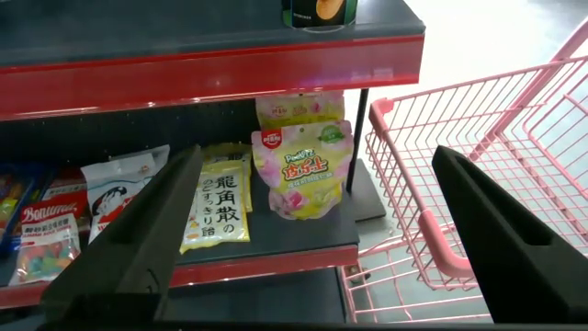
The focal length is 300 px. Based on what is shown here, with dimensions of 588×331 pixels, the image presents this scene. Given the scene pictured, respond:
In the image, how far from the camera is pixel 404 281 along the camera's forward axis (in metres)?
1.015

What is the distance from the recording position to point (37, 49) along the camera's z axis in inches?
10.48

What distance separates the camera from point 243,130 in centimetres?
71.0

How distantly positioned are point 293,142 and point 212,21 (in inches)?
10.59

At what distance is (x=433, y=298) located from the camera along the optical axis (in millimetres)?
981

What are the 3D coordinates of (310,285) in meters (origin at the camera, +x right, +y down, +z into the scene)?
(0.059, 0.369, 0.933)

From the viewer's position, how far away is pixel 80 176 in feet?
2.196

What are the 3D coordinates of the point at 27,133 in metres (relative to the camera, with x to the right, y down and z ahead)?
(-0.582, -0.072, 0.658)

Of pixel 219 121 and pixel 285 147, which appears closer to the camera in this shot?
pixel 285 147

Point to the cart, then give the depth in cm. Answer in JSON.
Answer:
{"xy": [428, 227], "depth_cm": 35.6}

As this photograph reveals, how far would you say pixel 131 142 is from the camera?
2.298ft

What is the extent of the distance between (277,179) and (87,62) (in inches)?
13.55

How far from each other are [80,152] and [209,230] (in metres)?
0.389

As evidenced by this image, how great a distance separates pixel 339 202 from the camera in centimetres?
66.5

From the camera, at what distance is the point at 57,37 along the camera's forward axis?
278mm

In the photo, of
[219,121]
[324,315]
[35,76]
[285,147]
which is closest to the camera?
[35,76]

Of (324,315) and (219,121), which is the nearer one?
(219,121)

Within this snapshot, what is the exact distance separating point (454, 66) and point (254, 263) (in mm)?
1639
